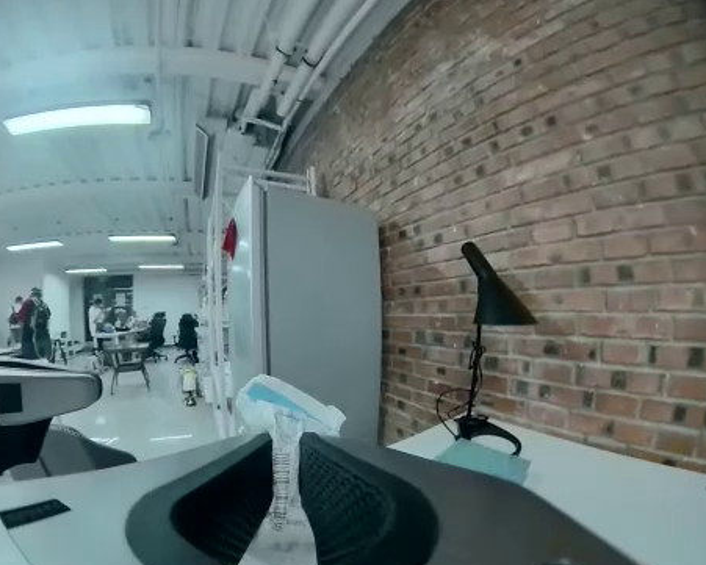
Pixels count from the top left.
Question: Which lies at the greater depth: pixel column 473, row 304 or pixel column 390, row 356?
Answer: pixel column 390, row 356

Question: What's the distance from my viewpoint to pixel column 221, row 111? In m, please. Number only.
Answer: 1.74

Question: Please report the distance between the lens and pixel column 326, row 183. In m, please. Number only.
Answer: 1.53

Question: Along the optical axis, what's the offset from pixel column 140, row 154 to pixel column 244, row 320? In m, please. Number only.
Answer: -1.10

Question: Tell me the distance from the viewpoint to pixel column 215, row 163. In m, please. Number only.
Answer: 2.07

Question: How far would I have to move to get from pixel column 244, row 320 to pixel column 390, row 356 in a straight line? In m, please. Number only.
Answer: 0.65

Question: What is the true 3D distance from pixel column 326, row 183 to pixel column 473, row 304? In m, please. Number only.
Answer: 1.18

